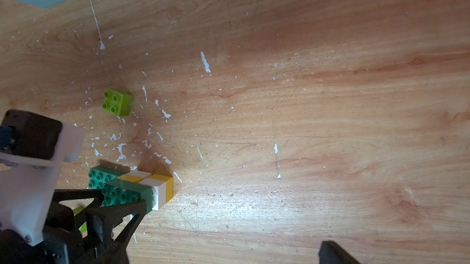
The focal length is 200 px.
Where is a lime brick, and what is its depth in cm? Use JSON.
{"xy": [118, 100], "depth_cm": 29.4}
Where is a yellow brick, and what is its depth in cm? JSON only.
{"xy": [164, 178], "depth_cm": 29.7}
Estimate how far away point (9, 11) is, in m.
0.362
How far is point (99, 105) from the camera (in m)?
0.328
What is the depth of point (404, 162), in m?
0.216
